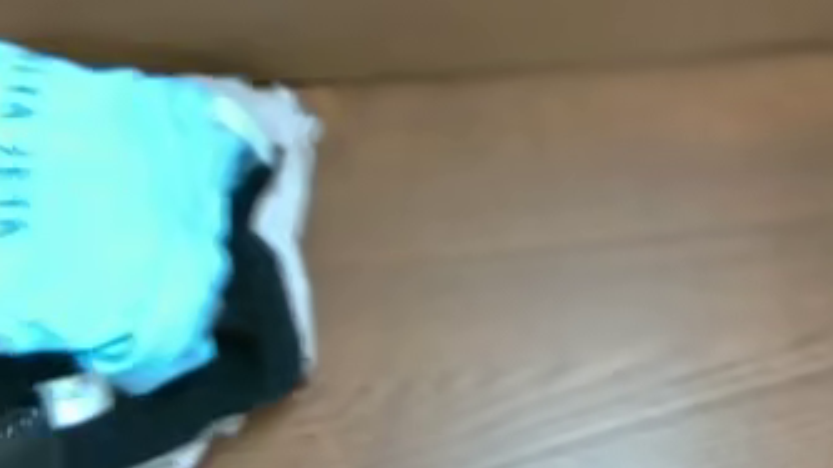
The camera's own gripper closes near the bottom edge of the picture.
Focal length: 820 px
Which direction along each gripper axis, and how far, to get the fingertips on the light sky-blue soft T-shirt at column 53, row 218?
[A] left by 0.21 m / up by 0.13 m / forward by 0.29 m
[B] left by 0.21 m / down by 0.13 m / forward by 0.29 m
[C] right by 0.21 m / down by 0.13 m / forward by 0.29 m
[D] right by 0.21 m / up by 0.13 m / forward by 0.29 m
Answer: B
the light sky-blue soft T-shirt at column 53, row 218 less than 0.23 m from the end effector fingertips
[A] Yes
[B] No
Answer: B
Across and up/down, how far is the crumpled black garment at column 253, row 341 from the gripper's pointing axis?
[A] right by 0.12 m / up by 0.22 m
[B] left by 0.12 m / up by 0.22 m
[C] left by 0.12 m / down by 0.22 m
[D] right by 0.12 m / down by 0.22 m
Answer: C
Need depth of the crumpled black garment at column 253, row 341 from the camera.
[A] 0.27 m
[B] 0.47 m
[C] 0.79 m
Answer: B
